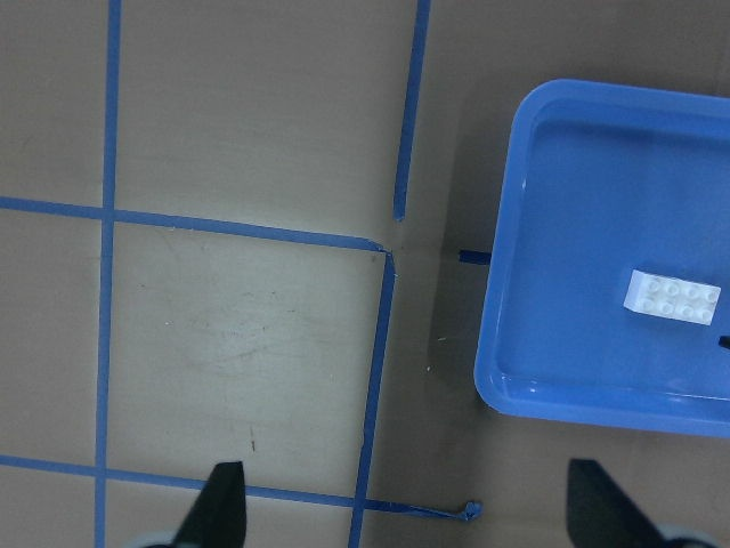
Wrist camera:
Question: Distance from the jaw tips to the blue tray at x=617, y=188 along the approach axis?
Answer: About 281 mm

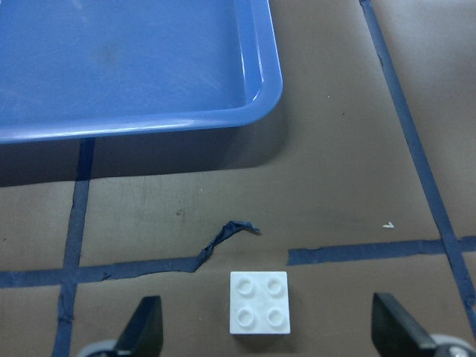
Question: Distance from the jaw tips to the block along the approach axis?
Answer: About 24 mm

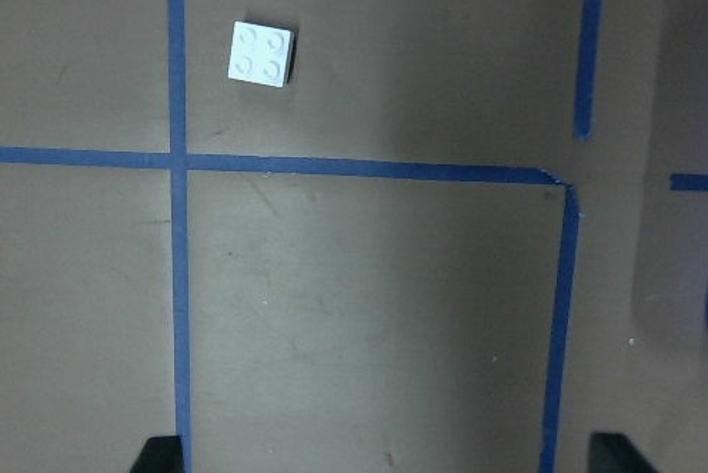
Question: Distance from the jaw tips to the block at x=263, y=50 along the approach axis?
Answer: About 213 mm

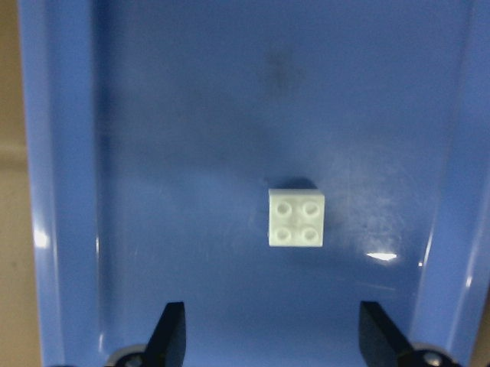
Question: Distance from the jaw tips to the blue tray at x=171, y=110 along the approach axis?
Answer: About 87 mm

